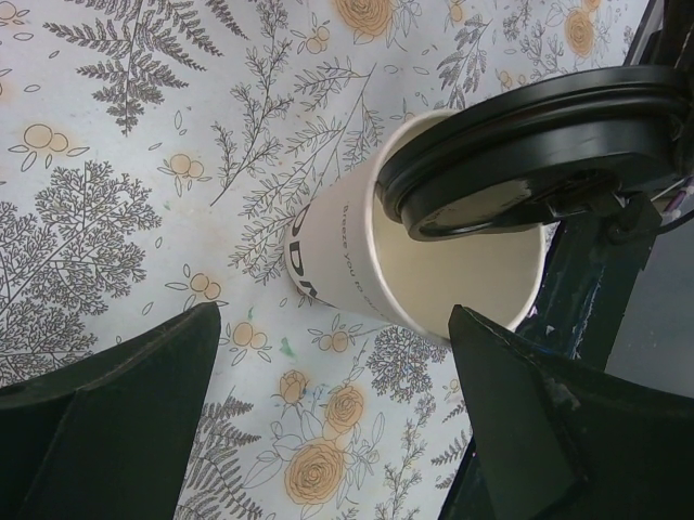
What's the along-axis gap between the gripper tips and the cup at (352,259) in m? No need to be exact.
0.01 m more.
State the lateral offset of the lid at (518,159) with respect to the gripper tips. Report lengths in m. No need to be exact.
About 0.05 m right.
